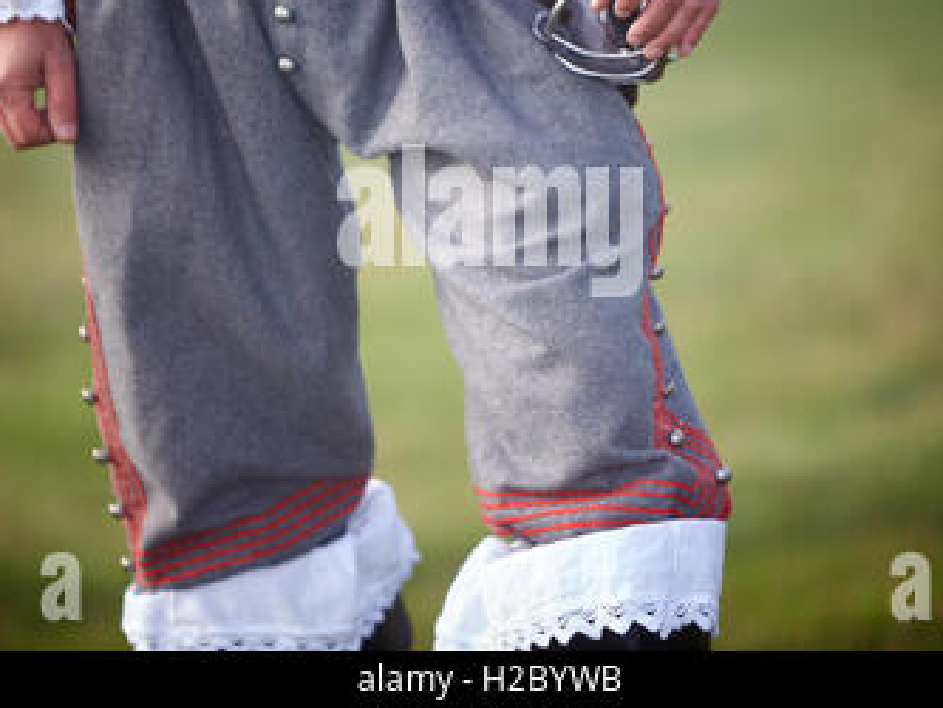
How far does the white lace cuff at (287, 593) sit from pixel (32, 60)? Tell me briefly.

Roughly 0.43 metres.

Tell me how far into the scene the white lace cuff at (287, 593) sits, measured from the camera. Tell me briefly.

About 1.39 metres from the camera.

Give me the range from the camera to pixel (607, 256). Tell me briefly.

Approximately 1.22 metres.

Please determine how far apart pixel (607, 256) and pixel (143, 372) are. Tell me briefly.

That's roughly 0.36 metres.

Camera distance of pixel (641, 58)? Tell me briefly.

Close to 1.24 metres.

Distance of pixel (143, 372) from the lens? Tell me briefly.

Its depth is about 1.34 metres.

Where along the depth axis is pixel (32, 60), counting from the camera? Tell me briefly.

About 1.32 metres from the camera.

